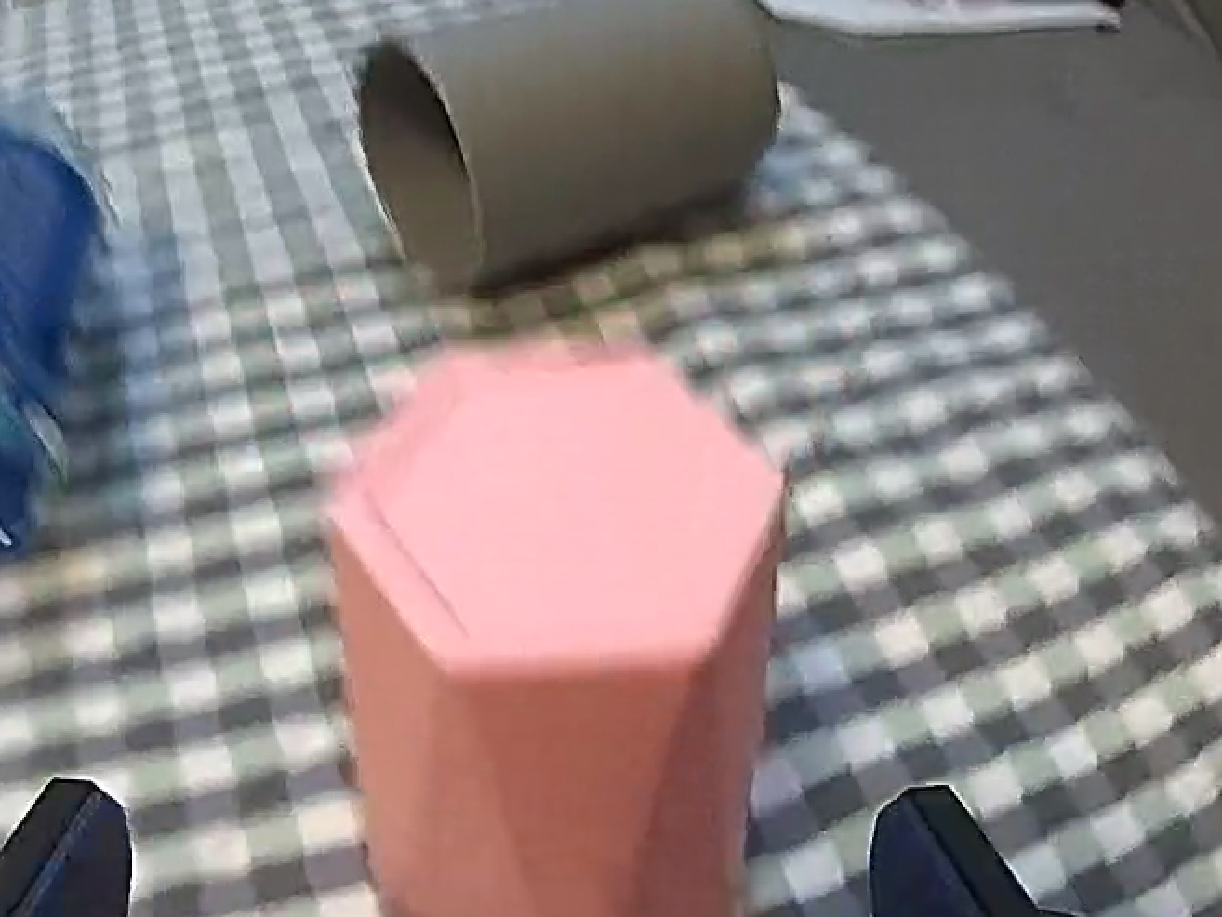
Lengthwise, the grey cylinder comes in at around 11.6 centimetres.
The z-distance from the camera to the pink hexagonal cup is 12.4 centimetres.
In this image, the depth of the grey cylinder is roughly 26.4 centimetres.
